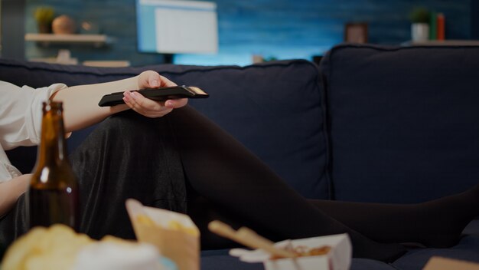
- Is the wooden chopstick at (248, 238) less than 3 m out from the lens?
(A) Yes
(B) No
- A
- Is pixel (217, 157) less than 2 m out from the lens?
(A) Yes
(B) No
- A
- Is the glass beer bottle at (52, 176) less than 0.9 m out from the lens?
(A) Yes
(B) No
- B
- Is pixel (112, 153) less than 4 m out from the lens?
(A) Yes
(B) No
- A
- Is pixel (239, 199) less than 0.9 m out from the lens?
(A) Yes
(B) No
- B
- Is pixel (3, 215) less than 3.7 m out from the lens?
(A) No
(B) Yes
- B
